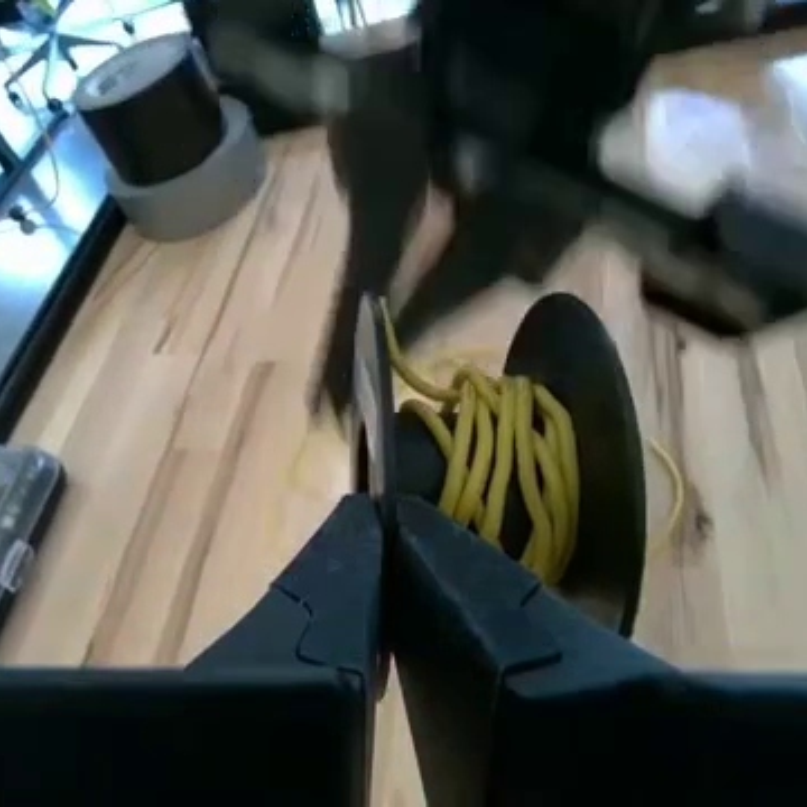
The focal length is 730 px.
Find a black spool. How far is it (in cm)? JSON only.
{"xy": [144, 99], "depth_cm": 56.1}
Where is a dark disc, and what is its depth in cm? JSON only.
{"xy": [608, 572], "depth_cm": 11.8}
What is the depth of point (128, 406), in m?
0.526
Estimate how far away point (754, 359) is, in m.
0.372
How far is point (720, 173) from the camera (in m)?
0.467
